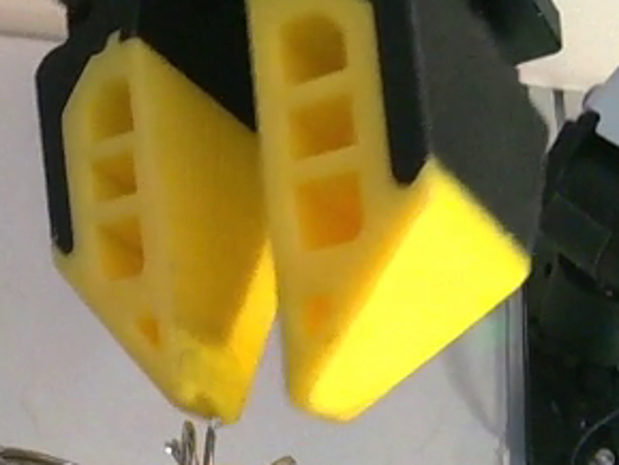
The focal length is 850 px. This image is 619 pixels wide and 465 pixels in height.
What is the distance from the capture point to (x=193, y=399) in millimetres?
129

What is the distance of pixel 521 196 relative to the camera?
13.2cm

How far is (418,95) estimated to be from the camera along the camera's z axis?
0.353 feet

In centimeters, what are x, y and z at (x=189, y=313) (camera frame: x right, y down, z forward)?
(-1.9, 1.3, 13.1)

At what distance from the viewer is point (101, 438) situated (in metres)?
0.453

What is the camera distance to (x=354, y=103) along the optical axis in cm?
11.2

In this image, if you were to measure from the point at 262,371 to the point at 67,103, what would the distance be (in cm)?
37.0

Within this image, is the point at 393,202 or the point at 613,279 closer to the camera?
the point at 393,202

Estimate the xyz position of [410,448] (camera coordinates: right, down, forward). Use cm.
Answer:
(5.2, 11.6, 46.8)

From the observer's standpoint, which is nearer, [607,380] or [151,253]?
[151,253]

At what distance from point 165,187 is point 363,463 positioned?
35.3cm

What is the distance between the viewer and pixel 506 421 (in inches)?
19.20

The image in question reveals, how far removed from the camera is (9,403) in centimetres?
46.5

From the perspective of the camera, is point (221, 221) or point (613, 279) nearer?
point (221, 221)

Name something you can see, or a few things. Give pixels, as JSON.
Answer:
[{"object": "keyring", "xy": [198, 455]}]

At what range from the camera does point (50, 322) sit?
51.5cm

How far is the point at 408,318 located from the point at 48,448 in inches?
14.90

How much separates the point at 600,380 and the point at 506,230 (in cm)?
39.5
